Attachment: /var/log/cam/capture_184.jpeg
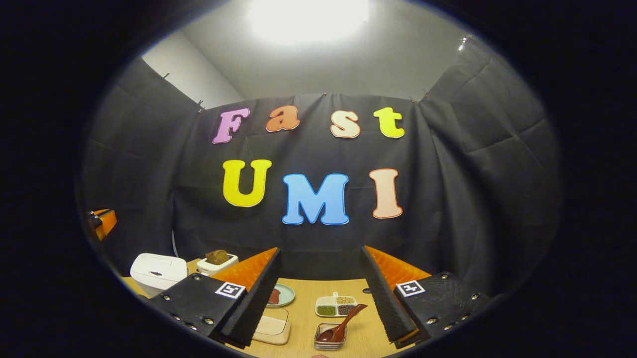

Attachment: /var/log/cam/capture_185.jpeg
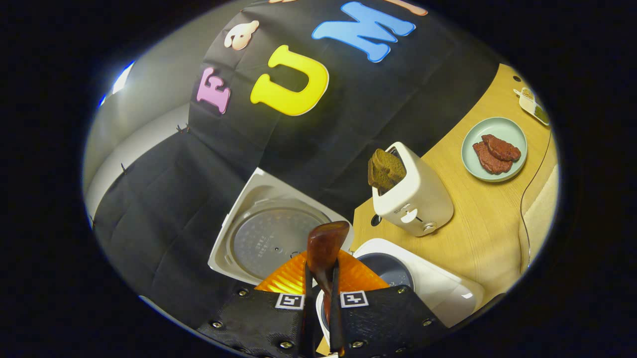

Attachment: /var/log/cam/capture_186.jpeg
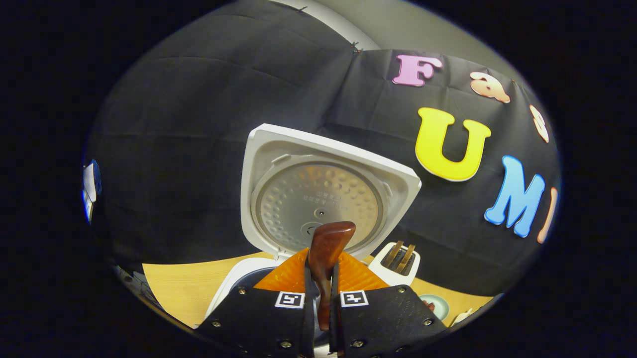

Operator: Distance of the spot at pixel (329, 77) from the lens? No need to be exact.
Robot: About 30 in.
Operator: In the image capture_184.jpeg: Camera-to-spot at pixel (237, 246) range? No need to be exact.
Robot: About 30 in.
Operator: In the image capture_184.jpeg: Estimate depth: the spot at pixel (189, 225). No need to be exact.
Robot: About 31 in.
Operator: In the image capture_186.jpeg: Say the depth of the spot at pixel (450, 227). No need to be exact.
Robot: About 17 in.
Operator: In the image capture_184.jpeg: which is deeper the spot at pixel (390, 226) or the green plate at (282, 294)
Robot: The spot at pixel (390, 226).
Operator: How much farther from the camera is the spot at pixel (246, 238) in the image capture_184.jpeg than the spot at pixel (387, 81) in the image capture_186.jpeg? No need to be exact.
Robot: 7 in.
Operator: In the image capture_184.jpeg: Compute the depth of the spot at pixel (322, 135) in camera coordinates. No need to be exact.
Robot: About 38 in.
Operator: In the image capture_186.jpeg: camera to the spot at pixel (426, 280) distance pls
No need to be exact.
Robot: About 17 in.
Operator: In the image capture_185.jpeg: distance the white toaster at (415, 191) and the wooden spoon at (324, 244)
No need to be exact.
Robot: About 9 in.
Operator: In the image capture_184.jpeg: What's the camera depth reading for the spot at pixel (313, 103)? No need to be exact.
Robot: About 40 in.
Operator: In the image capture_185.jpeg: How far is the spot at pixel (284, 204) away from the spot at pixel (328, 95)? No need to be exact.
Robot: About 19 in.
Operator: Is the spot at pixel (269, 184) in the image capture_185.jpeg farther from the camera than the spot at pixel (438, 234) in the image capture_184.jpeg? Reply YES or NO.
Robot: NO.
